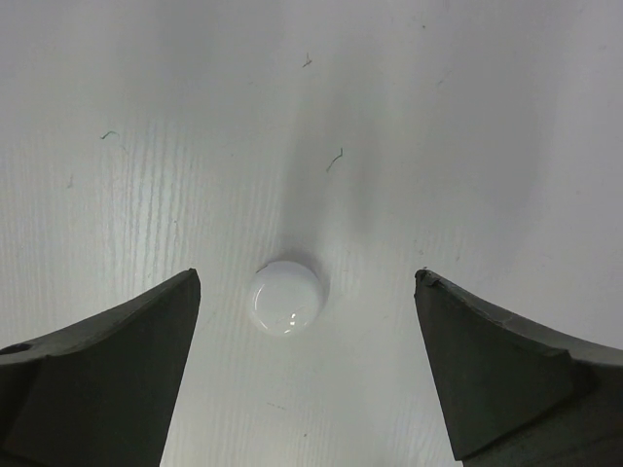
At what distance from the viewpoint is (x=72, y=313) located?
24.6 centimetres

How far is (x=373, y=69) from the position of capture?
0.225 metres

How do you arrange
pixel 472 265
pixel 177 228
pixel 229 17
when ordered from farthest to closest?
pixel 472 265, pixel 177 228, pixel 229 17

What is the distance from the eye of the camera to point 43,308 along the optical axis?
243 millimetres

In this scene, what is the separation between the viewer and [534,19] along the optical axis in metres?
0.226

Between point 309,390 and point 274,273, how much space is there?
0.097 metres

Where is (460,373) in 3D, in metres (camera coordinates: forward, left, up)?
(0.106, -0.042, -0.039)

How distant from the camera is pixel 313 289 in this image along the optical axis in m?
0.237

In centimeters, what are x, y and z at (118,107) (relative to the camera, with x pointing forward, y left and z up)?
(22.0, 11.3, 7.4)

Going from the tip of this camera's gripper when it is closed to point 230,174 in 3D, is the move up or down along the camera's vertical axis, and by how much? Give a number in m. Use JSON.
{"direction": "up", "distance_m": 0.054}

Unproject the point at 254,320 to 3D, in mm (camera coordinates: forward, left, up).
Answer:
(241, 36, -54)

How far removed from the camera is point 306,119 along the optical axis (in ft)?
0.751

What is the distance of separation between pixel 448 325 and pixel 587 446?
5.3cm

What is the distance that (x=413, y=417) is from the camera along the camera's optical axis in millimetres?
284

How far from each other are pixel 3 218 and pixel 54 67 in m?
0.096

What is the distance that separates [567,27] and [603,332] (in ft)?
0.699

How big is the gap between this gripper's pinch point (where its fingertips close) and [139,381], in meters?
0.071

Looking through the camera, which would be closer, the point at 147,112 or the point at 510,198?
the point at 147,112

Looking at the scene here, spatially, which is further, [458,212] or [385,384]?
[385,384]

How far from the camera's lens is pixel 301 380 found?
0.269m

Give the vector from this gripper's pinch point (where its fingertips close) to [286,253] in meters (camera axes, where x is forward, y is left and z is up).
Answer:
(0.098, 0.014, 0.005)

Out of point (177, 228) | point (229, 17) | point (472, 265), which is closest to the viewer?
point (229, 17)

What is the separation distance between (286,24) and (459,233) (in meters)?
0.168

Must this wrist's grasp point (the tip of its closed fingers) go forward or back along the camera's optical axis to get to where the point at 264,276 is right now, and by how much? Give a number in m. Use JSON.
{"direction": "forward", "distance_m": 0.088}

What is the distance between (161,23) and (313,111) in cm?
9.8

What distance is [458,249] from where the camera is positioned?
25.5cm

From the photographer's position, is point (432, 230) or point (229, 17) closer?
point (229, 17)
